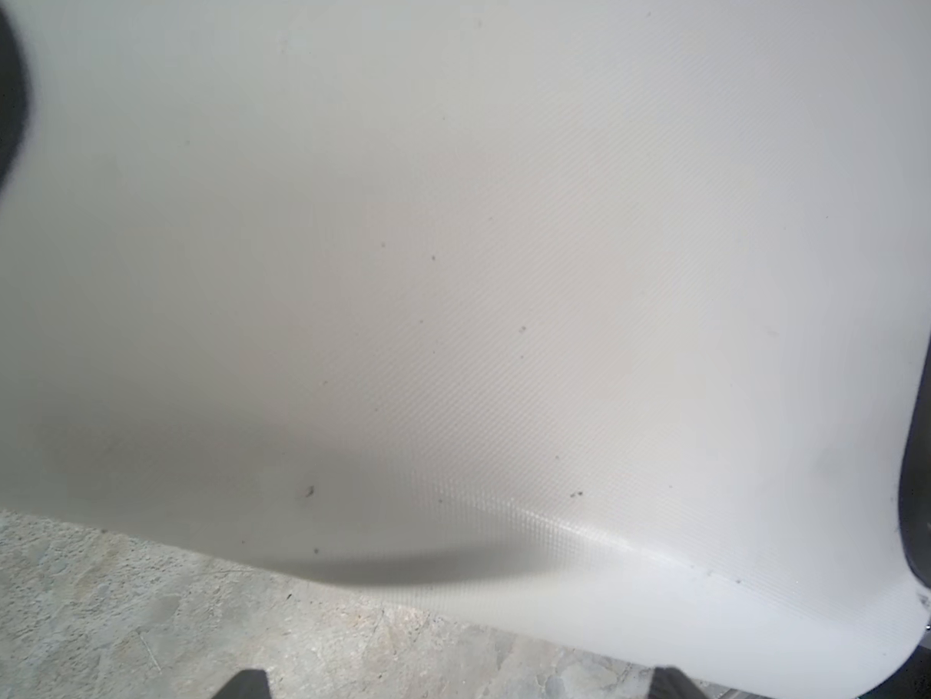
**Estimate the straight-line distance from the gripper tips to the white shell at (425, 267).
[a] 0.037m [b] 0.071m**
[b] 0.071m

